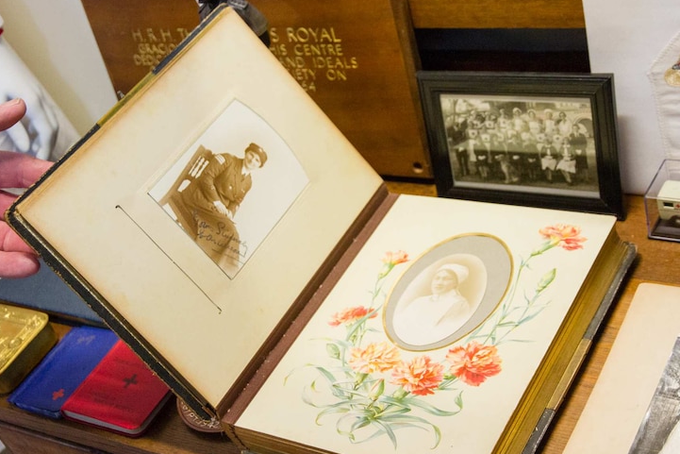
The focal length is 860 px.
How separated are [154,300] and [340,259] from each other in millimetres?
250

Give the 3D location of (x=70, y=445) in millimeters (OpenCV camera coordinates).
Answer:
(-344, 279, 1095)

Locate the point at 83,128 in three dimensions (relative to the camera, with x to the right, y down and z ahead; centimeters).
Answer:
(-51, -19, 171)

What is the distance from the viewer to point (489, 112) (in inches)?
39.0

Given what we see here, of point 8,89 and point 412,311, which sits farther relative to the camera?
point 8,89

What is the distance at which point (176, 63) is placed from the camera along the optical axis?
89cm

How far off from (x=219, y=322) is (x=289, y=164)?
21cm

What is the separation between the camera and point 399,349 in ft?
2.83

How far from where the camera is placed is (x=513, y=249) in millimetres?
915

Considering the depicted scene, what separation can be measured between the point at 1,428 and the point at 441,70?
2.55ft

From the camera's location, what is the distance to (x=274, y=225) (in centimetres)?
95

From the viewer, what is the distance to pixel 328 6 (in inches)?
42.6

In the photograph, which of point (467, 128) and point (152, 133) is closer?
point (152, 133)

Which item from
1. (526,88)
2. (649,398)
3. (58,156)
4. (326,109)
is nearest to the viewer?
(649,398)

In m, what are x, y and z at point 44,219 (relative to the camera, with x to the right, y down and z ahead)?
(-0.26, -0.01, 0.77)

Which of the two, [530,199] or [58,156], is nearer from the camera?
[530,199]

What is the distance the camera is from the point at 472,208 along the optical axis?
99 centimetres

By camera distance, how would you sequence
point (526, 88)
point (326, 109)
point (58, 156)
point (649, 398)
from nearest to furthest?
point (649, 398), point (526, 88), point (326, 109), point (58, 156)

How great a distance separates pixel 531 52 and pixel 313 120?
0.27m

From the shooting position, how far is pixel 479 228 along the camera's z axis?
95 cm

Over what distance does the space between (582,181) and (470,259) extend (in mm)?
169

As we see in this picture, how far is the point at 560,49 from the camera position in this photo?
39.6 inches

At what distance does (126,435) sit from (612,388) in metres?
0.54
